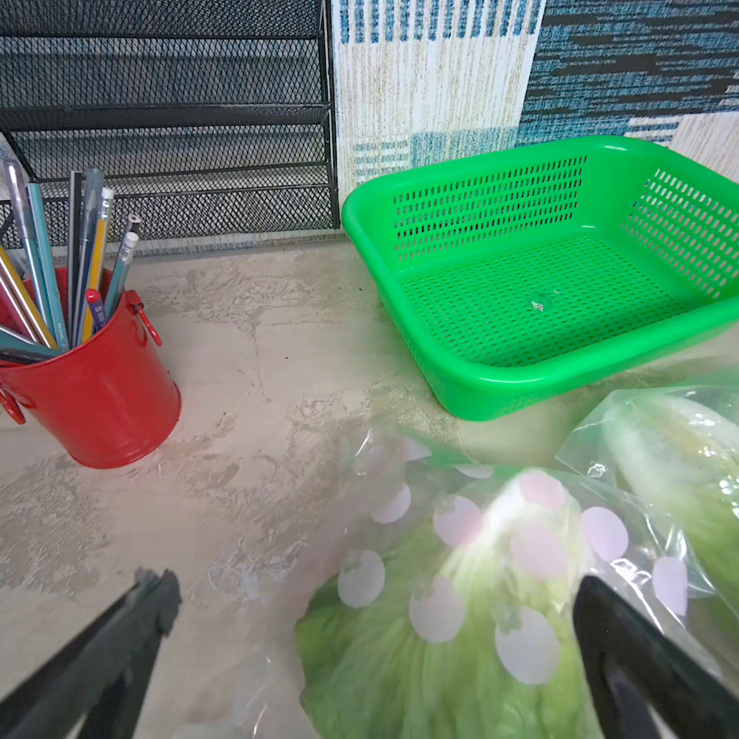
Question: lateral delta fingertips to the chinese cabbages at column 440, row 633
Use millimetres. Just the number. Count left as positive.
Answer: -29

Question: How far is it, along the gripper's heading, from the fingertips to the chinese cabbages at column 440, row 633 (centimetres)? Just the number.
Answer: 4.5

